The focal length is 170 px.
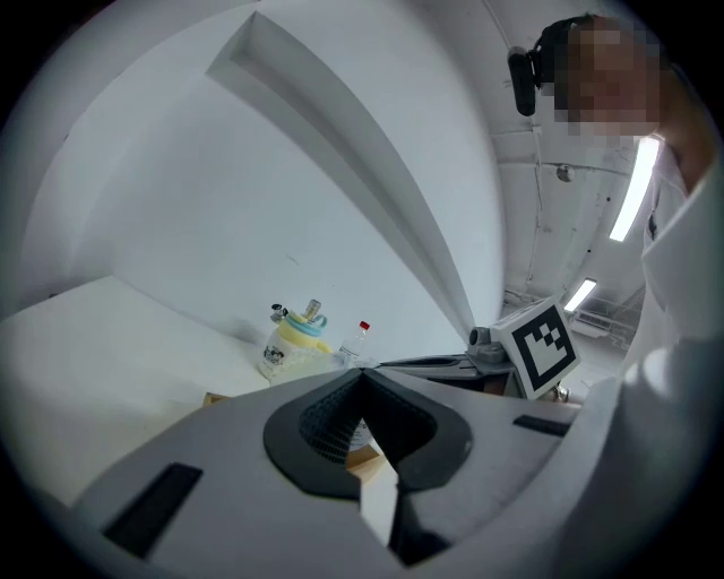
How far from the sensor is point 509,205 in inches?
67.34

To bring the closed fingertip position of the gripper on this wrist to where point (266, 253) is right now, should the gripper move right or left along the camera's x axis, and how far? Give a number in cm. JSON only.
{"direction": "left", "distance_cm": 27.5}

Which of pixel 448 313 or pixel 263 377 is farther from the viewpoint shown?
pixel 448 313

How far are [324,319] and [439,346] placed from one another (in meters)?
1.364

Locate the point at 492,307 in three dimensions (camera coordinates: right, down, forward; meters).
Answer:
(2.106, 0.312, 2.365)

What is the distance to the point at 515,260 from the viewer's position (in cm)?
245.6

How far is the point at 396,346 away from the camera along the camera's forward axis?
0.962 meters

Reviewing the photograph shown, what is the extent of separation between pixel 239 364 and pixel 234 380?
6.3 cm

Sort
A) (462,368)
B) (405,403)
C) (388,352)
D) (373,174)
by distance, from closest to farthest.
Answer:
(405,403)
(462,368)
(373,174)
(388,352)

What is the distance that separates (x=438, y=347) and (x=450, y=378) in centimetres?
152.7

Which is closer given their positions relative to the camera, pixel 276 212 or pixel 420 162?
pixel 276 212

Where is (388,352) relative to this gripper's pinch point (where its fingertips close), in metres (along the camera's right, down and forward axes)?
(0.140, 0.310, 0.809)

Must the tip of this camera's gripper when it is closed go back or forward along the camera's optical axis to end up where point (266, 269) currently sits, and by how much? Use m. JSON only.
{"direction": "forward", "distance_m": 0.335}

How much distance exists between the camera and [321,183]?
1.579 feet

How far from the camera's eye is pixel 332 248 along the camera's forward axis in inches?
22.09

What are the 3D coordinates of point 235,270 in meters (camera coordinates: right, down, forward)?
(-0.335, -0.045, 0.393)

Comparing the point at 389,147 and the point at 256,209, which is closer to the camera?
the point at 256,209

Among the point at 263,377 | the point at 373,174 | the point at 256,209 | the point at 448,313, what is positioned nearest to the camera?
the point at 263,377

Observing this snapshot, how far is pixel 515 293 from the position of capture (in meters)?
3.195

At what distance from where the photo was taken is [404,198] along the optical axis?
0.622 m

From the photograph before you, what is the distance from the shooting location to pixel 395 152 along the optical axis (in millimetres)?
442

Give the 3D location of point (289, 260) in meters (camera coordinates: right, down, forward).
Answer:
(-0.217, -0.081, 0.480)

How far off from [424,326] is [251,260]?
108.6 centimetres

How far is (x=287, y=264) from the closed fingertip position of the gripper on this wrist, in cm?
45.3

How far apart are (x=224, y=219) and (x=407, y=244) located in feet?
2.414

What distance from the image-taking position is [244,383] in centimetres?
27.4

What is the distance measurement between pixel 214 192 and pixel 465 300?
59.78 inches
